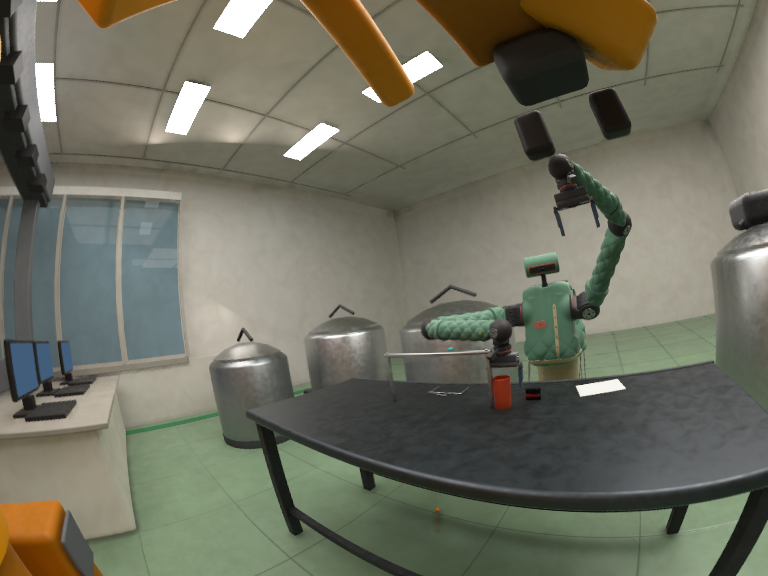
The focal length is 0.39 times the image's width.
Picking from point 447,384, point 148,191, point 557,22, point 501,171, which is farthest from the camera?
point 501,171

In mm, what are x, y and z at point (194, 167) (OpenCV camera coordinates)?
(-3495, -2223, 4380)

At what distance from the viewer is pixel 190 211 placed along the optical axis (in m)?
4.47

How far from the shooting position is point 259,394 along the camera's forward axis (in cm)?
272.5

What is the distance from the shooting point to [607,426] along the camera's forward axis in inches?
24.17

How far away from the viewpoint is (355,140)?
4.80 metres

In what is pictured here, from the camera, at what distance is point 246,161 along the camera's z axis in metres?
4.72

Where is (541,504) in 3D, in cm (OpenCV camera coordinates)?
(33.1, 45.5, 44.4)

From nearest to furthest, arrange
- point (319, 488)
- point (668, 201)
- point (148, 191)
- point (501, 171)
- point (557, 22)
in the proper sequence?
point (557, 22) → point (319, 488) → point (148, 191) → point (668, 201) → point (501, 171)

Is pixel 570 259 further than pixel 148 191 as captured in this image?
Yes

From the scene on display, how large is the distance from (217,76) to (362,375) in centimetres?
411.1

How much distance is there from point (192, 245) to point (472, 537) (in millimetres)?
5502

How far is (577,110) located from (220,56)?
5.70 meters

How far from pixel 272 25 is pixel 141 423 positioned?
5.46 metres

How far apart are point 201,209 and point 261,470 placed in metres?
4.58

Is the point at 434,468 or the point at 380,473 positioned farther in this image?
the point at 380,473

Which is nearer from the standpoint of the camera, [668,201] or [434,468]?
[434,468]

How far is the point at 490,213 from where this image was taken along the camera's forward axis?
7.09 metres

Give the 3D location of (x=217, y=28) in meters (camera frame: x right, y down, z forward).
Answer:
(-1.679, -2.616, 1.824)

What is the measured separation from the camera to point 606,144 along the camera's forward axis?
4954 millimetres

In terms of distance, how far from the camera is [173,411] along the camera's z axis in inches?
138.39

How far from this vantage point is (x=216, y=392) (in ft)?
8.92

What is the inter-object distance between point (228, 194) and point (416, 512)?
5863 mm
